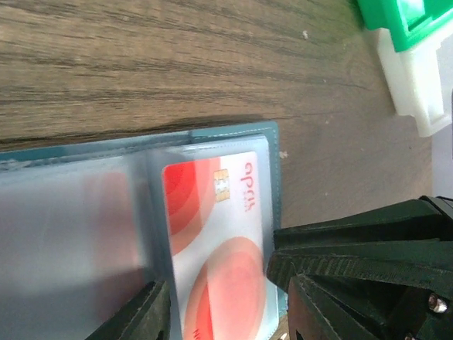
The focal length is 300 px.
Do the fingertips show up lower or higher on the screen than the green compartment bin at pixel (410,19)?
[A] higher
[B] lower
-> [B]
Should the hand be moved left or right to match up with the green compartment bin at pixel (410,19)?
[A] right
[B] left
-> [A]
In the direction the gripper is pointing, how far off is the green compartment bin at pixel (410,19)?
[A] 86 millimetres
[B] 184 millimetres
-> [B]
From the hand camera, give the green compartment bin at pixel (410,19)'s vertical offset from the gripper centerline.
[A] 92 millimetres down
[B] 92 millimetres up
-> [B]
